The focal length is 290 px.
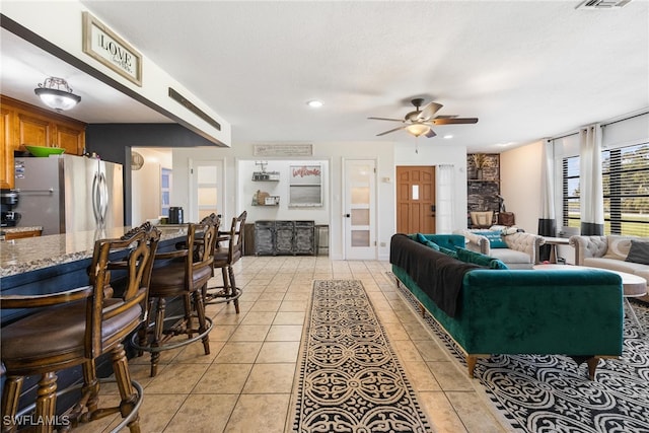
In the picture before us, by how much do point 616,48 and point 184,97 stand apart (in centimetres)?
411

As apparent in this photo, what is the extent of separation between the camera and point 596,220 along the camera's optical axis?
4.79 meters

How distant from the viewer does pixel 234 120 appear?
4.51 m

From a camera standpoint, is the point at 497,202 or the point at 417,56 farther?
the point at 497,202

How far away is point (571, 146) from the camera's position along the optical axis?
5602mm

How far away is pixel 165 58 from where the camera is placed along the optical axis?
2.58 m

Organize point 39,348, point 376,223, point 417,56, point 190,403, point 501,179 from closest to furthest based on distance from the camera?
point 39,348
point 190,403
point 417,56
point 376,223
point 501,179

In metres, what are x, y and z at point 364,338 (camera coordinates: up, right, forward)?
(-1.04, 0.34, 2.48)

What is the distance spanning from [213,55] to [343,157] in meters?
3.81

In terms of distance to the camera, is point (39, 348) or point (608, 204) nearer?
point (39, 348)

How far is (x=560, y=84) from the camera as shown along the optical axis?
3229 mm

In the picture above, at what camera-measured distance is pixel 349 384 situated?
1844 mm

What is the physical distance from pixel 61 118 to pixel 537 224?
28.7 ft

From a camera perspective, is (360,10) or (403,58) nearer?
(360,10)

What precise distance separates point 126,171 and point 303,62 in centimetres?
348

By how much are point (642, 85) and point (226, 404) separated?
5.19m

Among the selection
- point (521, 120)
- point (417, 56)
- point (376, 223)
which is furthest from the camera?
point (376, 223)

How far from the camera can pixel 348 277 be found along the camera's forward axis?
465 cm

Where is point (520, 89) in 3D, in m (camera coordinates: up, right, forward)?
(1.47, 2.27, 3.36)

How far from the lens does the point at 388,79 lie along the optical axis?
3.01 meters

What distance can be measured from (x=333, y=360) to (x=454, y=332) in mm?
901

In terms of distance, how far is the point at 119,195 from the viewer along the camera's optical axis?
4.37 metres

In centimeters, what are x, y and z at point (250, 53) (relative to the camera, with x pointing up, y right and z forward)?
(141, -64, 251)
